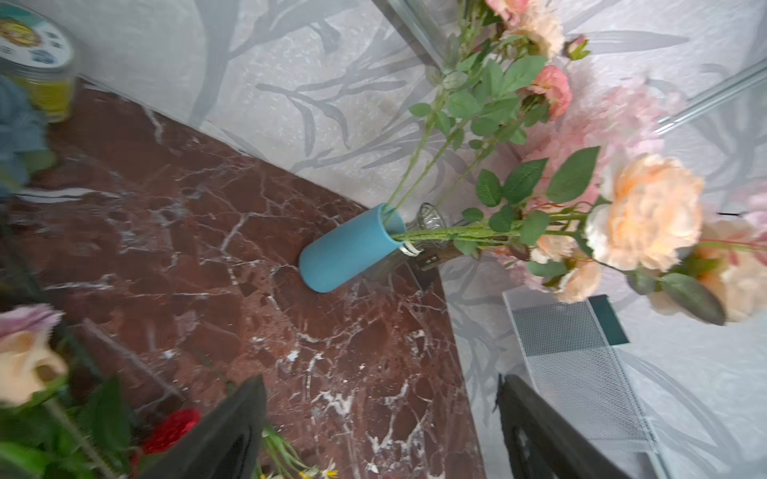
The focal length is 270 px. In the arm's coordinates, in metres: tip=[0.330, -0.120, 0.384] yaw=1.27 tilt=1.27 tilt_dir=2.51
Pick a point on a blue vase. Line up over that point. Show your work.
Blue vase: pixel (358, 243)
Going straight down, the gripper lands at: (144, 436)
Gap right in the picture: about 0.151 m
Gap up in the picture: about 0.243 m
Picture right, in the arm's axes = (cos(yaw), sin(yaw)) = (cos(1.27), sin(1.27)) = (0.296, 0.955)
Picture up, in the arm's axes = (-sin(yaw), cos(yaw)) = (-0.955, 0.296)
Move = gap right * picture right + gap up * picture up = 0.151 * (0.296, 0.955) + 0.243 * (-0.955, 0.296) = (-0.187, 0.216) m
New position = tip + move = (0.330, -0.120) + (-0.187, 0.216) = (0.143, 0.096) m
Length of the move = sqrt((-0.187)^2 + 0.216^2) = 0.286 m
Lined up already (within 0.02 m)? 0.286 >= 0.02, so no
